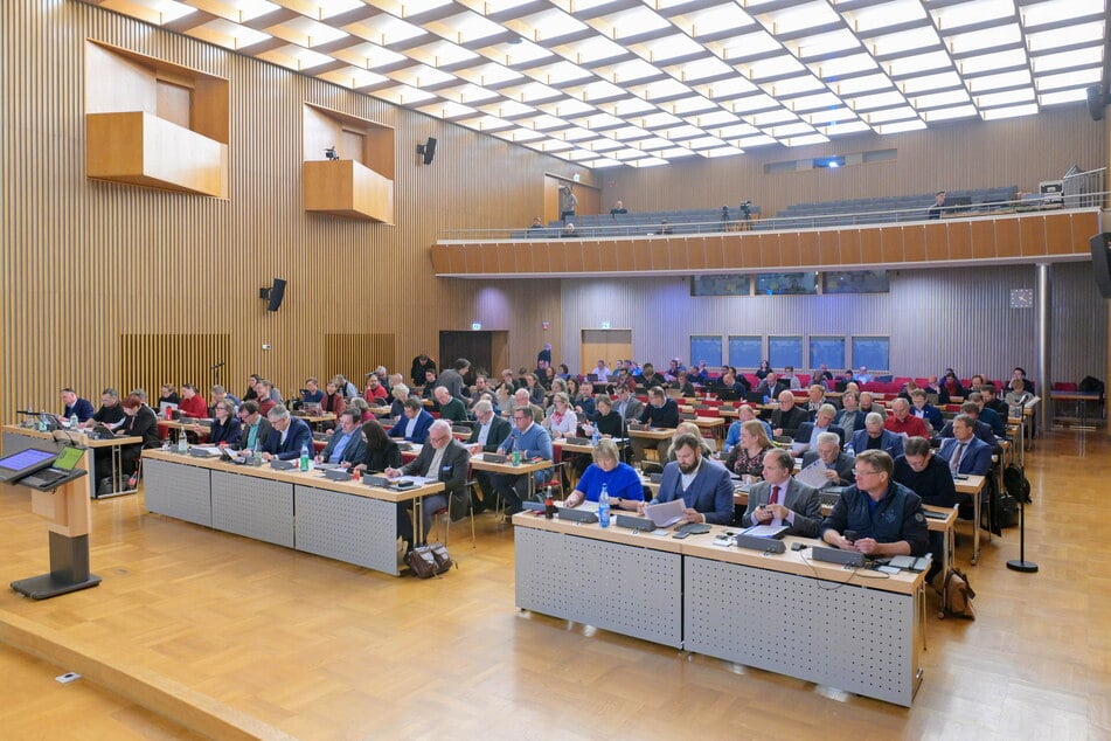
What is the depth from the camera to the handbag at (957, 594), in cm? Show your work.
Edges: (958, 568), (957, 618)
True size across the line of sight ≈ 35.3 cm
Size in the image = √((958 - 957)² + (618 - 568)²) = 50 px
Focal length ≈ 770 px
Distance from the camera = focal length × true size / size in the image = 770 × 35.3 / 50 = 543.6 cm
